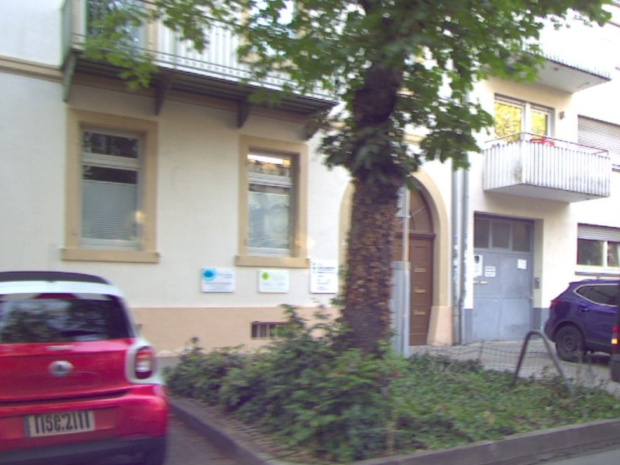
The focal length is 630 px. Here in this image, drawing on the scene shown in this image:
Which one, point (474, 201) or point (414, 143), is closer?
point (414, 143)

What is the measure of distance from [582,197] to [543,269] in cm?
240

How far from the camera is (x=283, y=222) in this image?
1224 centimetres

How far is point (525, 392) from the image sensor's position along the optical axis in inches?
278

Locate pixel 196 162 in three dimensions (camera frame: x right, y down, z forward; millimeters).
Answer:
(-1951, -1152, 11272)

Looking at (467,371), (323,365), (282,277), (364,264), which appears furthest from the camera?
(282,277)

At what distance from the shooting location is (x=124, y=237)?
35.5ft

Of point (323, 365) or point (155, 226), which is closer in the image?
point (323, 365)

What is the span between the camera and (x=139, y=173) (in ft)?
35.8

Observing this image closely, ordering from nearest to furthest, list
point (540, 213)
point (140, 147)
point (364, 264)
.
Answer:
point (364, 264)
point (140, 147)
point (540, 213)

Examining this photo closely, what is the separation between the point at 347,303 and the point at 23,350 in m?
2.70

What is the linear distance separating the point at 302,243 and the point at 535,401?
248 inches

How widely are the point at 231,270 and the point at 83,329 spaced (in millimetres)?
6708

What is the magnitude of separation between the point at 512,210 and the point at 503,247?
0.89 meters

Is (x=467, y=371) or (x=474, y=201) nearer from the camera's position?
(x=467, y=371)

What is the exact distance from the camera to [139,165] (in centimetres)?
1095

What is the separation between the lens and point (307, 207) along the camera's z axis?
1226 cm

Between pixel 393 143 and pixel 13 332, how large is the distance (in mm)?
3319

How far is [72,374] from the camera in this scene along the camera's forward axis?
4643mm

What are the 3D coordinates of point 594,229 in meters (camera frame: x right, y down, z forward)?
(7.78, -0.10, 16.55)

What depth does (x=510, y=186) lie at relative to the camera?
1434 centimetres

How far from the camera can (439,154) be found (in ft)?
22.6

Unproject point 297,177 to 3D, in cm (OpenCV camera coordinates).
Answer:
(-22, -101, 1219)
